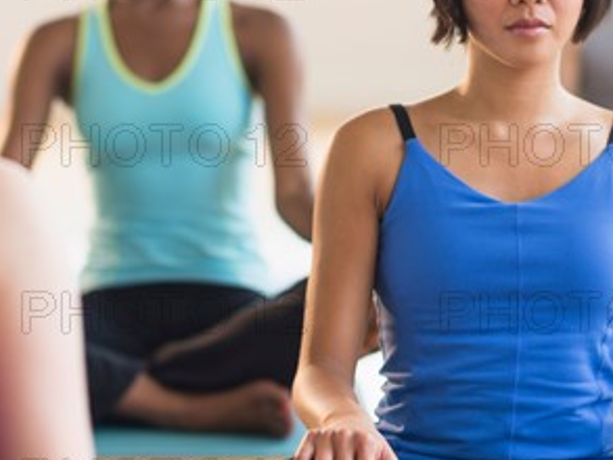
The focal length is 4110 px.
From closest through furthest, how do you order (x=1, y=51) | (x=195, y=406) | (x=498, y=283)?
(x=498, y=283) → (x=195, y=406) → (x=1, y=51)

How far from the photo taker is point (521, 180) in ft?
14.1

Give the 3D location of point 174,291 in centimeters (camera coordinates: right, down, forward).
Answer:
(-21, 10, 642)

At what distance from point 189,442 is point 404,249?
6.33 ft

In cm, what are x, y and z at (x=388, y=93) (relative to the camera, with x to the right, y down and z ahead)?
(28, -48, 1436)

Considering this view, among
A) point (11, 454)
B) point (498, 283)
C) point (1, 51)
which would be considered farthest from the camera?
point (1, 51)

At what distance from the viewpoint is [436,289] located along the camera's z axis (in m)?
4.21

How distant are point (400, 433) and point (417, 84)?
33.2 feet

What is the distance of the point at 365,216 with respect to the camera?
428 centimetres

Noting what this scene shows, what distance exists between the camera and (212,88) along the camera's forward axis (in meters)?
6.47

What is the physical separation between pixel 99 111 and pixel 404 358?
228cm

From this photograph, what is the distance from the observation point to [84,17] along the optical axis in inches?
259

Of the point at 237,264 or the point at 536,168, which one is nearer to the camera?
the point at 536,168

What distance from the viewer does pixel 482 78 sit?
4.36 metres

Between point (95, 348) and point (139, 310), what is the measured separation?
6.7 inches

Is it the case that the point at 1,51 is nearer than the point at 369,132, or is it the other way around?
the point at 369,132

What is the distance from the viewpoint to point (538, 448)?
4.19 m

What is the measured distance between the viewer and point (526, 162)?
14.2ft

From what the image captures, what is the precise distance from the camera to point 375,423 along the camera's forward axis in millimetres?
4277

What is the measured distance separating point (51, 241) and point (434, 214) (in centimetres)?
162

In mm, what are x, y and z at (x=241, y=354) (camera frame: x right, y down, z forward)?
(-98, 188, 6204)

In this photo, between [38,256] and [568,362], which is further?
[568,362]

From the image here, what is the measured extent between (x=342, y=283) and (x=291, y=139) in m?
2.02
